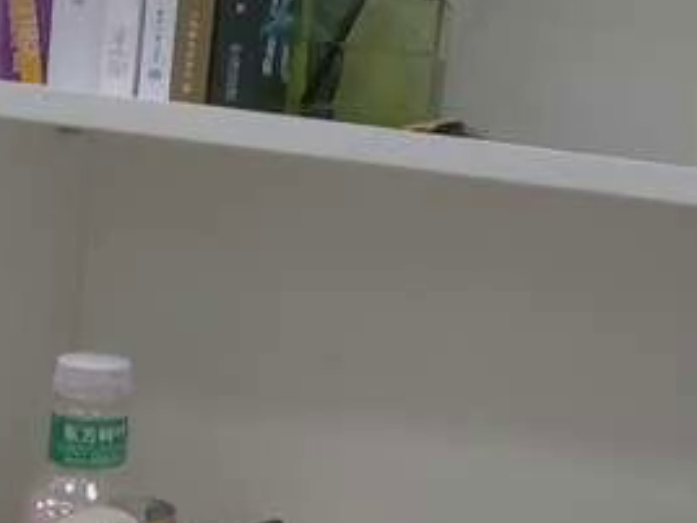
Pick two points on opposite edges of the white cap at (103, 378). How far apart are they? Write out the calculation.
Real span ≈ 3.9 cm
Edge pixels: (55, 378), (131, 378)
Span in pixels = 131 − 55 = 76 px
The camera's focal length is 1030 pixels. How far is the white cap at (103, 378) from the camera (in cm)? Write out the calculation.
Depth = focal length × real span / span in pixels = 1030 × 3.9 / 76 = 52.9 cm
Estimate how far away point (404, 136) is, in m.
0.512
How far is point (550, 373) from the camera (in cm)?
76.6
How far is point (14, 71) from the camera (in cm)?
57.2
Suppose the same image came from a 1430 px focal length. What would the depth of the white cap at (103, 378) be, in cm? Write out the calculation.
Depth = focal length × real span / span in pixels = 1430 × 3.9 / 76 = 73.4 cm
